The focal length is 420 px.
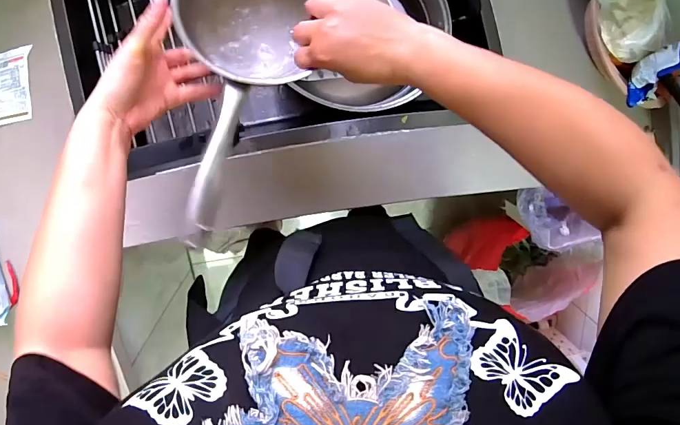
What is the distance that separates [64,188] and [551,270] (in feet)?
3.847

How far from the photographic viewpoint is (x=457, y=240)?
1.207 meters

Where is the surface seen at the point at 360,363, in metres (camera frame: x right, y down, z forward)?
(0.013, 0.077, 0.210)

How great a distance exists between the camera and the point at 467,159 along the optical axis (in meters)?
0.625

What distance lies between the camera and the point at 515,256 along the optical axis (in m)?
1.149

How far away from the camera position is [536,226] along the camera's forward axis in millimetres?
733

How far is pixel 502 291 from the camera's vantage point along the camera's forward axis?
876 mm

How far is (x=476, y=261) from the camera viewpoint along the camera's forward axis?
3.214ft

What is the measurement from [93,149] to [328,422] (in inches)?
11.71

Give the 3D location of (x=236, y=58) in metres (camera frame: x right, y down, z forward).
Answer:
(-0.108, -0.180, 0.455)

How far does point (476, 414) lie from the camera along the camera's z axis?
0.585ft

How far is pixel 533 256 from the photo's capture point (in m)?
1.093

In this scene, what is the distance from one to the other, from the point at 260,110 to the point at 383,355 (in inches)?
31.88

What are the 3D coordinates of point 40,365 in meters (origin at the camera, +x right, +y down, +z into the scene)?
(-0.222, 0.112, 0.244)

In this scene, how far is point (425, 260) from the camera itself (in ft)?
1.379
